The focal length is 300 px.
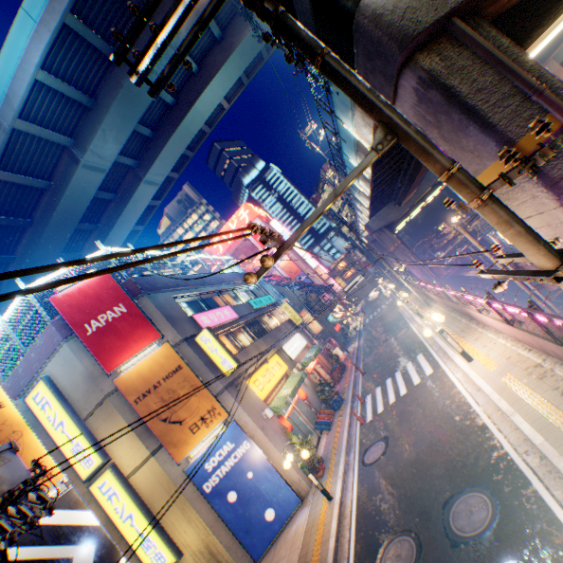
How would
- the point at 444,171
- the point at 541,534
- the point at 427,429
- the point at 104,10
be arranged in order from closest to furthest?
1. the point at 444,171
2. the point at 541,534
3. the point at 427,429
4. the point at 104,10

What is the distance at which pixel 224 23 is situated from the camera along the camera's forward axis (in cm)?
2203

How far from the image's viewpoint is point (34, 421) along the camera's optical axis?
513 inches

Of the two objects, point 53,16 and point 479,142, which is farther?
point 53,16

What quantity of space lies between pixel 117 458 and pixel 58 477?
362 centimetres

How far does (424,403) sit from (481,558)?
22.1ft

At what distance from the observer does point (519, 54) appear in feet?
19.4

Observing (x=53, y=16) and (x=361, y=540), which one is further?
(x=53, y=16)

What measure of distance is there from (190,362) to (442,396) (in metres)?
10.7

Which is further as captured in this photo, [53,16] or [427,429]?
[53,16]

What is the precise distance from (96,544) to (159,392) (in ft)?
16.8

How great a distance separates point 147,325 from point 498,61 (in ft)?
47.3

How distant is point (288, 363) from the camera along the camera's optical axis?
21.6m

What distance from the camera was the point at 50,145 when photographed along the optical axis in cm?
1978

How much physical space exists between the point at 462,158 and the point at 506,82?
5.65ft

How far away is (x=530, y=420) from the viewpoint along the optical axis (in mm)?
7195

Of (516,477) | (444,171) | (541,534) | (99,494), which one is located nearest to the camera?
(444,171)

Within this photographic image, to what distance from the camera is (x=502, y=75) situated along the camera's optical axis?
5888 millimetres

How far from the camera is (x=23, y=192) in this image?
818 inches

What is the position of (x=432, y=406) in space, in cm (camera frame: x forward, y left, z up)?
(1144, -578, -478)

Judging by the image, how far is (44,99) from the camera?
700 inches

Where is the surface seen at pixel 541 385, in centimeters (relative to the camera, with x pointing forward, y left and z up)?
(785, -681, -273)

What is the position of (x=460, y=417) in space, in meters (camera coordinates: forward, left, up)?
(9.64, -5.76, -4.40)
